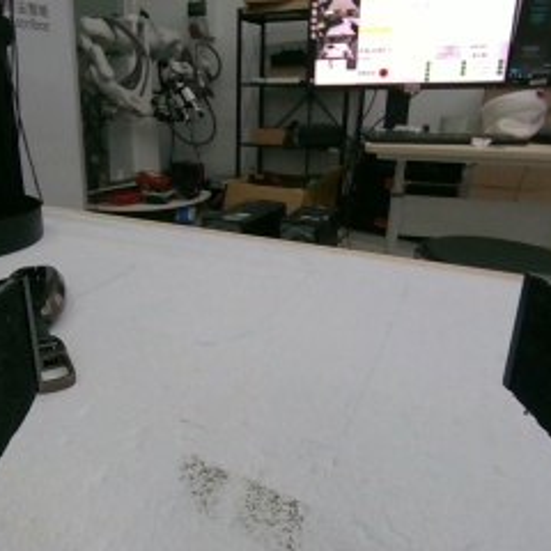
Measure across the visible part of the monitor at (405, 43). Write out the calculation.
Physical span: about 58.4 cm
Opposite edges: (311, 43), (508, 43)
Span in pixels = 508 - 311 = 197 px
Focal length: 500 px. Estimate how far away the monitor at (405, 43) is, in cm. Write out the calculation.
Depth = focal length * physical span / span in pixels = 500 * 58.4 / 197 = 148.2 cm
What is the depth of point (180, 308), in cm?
32.5
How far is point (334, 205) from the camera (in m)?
2.93
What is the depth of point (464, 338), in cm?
28.4
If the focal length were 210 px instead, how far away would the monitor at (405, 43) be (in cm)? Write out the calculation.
Depth = focal length * physical span / span in pixels = 210 * 58.4 / 197 = 62.3 cm
